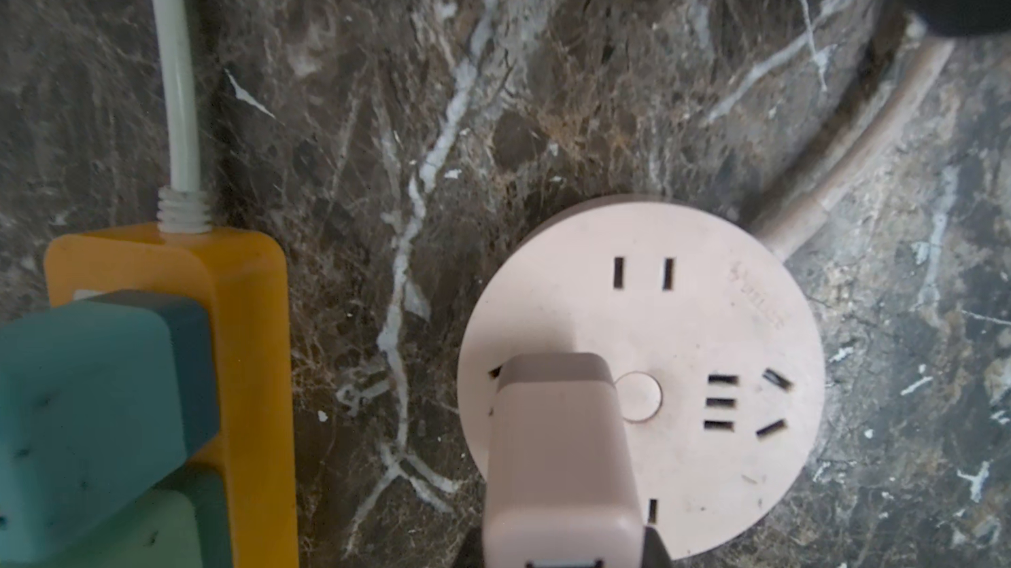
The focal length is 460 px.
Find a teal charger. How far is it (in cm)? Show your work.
Location: (66, 405)
Edge pixels: (31, 315), (100, 522)
Size in the image = √((100 − 31)² + (522 − 315)²) = 218 px
Actual size ≈ 4.4 cm
Distance from the camera = focal length × actual size ÷ size in the image = 460 × 4.4 ÷ 218 = 9.3 cm
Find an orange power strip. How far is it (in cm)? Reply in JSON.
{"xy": [224, 267], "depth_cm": 12.8}
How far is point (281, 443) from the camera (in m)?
0.160
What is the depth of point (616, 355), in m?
0.122
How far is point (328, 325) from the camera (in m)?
0.157
